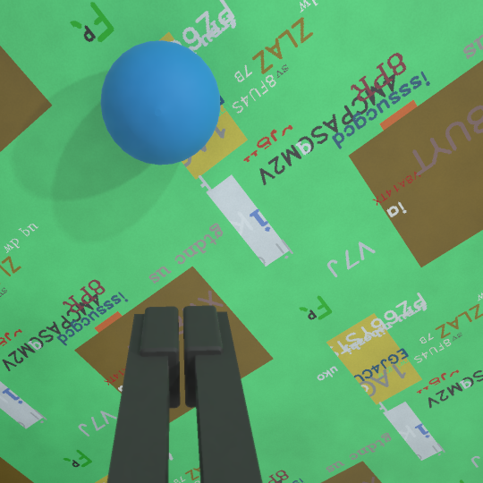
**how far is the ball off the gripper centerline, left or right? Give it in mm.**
Left: 6 millimeters

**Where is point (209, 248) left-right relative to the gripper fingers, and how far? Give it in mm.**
Right: 16 millimeters

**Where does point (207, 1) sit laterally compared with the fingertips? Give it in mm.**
Right: 13 millimeters

